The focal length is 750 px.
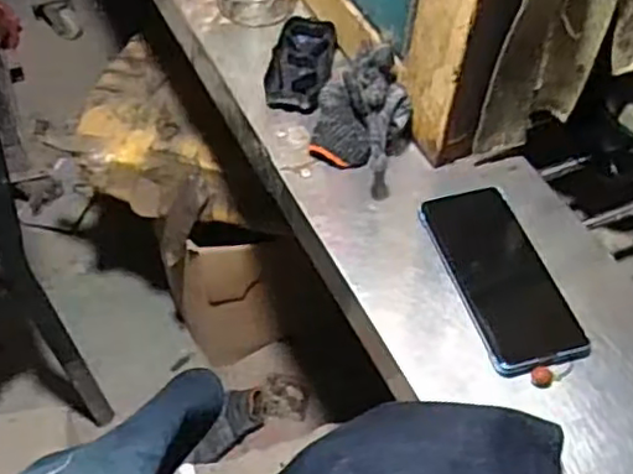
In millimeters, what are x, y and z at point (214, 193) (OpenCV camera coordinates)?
(-137, -58, 1009)

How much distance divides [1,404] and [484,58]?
102.4 centimetres

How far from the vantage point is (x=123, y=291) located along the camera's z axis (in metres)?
1.359

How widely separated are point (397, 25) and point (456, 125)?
10.0 centimetres

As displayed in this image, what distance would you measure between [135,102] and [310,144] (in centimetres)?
48.9

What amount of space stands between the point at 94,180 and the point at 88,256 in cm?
42.4

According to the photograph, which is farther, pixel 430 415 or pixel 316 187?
pixel 316 187

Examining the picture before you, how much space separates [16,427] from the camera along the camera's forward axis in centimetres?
100.9

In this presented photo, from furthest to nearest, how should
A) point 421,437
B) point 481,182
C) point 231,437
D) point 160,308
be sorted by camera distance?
point 160,308 > point 231,437 > point 481,182 > point 421,437

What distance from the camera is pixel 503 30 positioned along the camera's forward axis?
54.8cm

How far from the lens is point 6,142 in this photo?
1.415m

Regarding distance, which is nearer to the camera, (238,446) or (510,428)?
(510,428)

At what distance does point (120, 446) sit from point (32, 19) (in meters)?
1.563

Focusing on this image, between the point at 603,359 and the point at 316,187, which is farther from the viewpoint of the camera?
the point at 316,187

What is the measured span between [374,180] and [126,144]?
0.493 meters

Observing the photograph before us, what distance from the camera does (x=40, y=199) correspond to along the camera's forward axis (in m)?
1.464

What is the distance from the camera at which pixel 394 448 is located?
440 millimetres

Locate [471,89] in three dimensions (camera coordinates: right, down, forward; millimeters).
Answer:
(121, -115, 592)

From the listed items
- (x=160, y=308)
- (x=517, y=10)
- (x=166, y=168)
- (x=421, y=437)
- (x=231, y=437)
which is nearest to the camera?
(x=421, y=437)

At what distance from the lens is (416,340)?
1.840ft

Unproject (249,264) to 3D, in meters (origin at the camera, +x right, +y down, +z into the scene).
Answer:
(-0.097, 0.039, 1.084)

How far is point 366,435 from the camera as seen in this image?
46.3 cm

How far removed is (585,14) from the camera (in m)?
0.582
